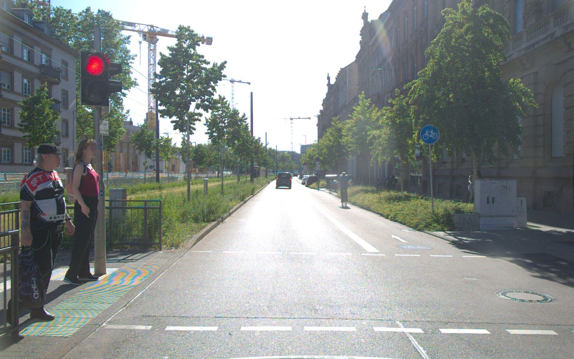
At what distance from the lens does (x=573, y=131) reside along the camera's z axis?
57.7ft

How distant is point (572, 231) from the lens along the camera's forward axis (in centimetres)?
1304

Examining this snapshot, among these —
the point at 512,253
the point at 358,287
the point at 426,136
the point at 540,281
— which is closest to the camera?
the point at 358,287

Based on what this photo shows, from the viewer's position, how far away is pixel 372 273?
775 cm

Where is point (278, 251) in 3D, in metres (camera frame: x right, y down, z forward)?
(-0.27, 1.45, 9.75)

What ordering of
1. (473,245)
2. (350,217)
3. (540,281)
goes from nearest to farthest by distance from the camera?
(540,281)
(473,245)
(350,217)

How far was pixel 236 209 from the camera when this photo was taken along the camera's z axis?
20.3 m

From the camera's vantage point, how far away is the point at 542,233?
12774 millimetres

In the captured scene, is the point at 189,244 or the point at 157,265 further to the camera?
the point at 189,244

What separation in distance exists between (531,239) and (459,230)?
8.04 ft

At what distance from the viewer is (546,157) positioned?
64.9 ft

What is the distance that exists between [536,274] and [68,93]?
57196mm

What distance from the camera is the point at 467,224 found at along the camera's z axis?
1460cm

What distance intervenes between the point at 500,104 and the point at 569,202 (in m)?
5.69

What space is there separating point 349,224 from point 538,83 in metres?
11.0

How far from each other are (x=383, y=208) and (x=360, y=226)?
218 inches

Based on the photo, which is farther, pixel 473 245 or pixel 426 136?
pixel 426 136

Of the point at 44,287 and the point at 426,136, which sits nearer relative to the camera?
the point at 44,287

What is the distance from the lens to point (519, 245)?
1087 centimetres

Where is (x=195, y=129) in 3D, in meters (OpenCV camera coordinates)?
(-3.40, -1.57, 17.12)

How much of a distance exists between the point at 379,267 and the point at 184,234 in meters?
5.21

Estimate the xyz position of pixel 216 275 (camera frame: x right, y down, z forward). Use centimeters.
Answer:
(-114, 144, 736)

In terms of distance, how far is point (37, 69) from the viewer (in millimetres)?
48927
